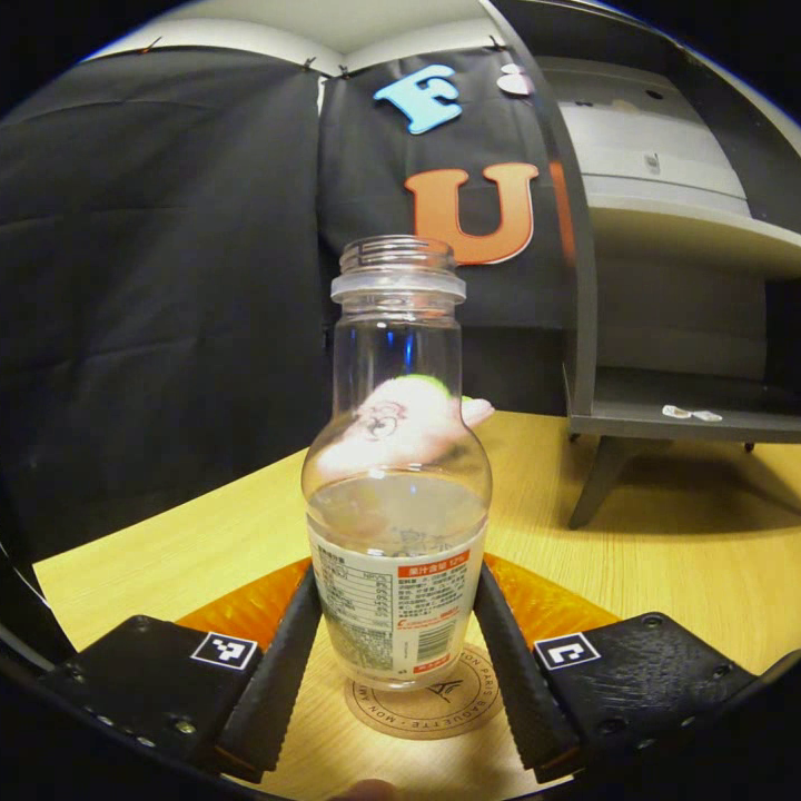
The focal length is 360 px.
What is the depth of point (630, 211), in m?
0.199
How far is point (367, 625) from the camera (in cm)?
9.6
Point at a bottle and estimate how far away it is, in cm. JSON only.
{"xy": [397, 463], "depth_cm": 9.6}
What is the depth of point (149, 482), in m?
0.588
